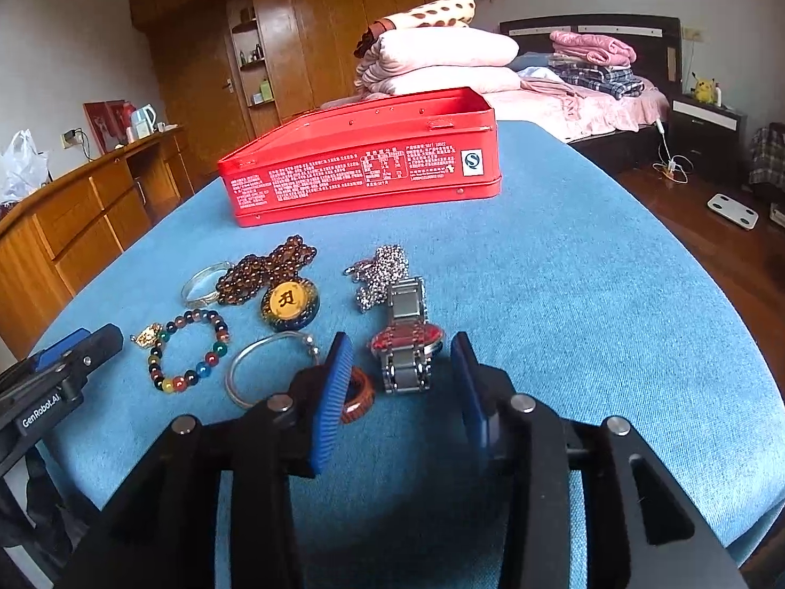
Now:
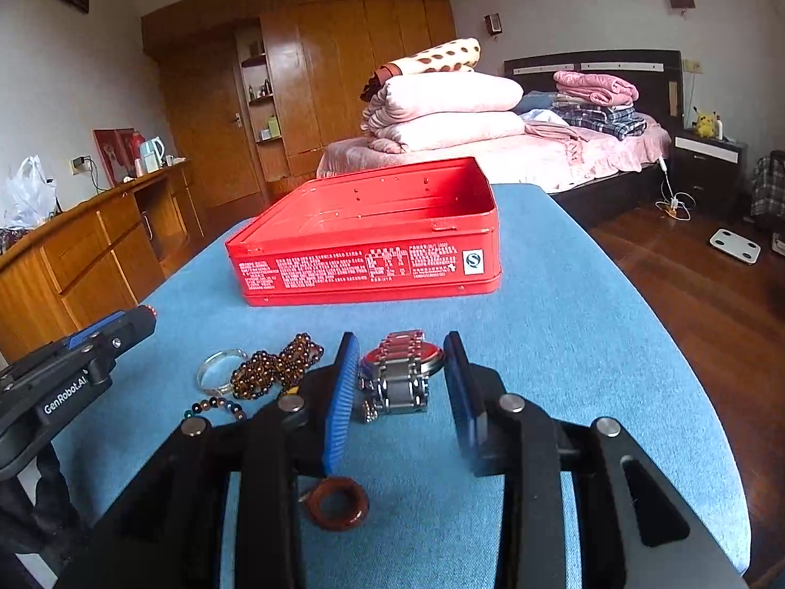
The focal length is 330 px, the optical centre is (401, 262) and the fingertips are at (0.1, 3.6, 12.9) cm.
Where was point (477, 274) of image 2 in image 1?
[477, 175]
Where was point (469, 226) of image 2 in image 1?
[467, 124]
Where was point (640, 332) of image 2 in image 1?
[649, 232]
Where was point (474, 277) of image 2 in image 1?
[473, 179]
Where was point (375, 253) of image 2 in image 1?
[371, 155]
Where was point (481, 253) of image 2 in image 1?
[480, 153]
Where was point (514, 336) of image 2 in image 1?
[518, 230]
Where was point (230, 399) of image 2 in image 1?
[215, 308]
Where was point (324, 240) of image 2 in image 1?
[318, 145]
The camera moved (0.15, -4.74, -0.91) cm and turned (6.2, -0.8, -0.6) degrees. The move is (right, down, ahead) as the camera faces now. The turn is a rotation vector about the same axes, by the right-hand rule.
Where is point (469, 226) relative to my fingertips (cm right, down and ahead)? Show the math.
Match in image 1: (467, 124)
Lens distortion: too large to triangulate
Depth ≈ 23.3 cm
Right of the camera = (x - centre x) * depth / focal length = (469 - 401) * 23.3 / 330 = 4.8 cm
Down from the camera = (y - centre y) * depth / focal length = (226 - 262) * 23.3 / 330 = -2.5 cm
From the fingertips = (right, down, depth) - fingertips = (4.8, -2.5, 23.3) - (0.1, 3.6, 12.9) = (4.7, -6.1, 10.4) cm
Is that point where the fingertips would close? no
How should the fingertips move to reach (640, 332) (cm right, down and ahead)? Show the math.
Match in image 1: (649, 232)
Lens distortion: too large to triangulate
Depth ≈ 18.0 cm
Right of the camera ≈ 16.6 cm
Down from the camera ≈ 4.8 cm
From the fingertips = (right, down, depth) - fingertips = (16.6, 4.8, 18.0) - (0.1, 3.6, 12.9) = (16.5, 1.2, 5.1) cm
Is that point where the fingertips would close? no
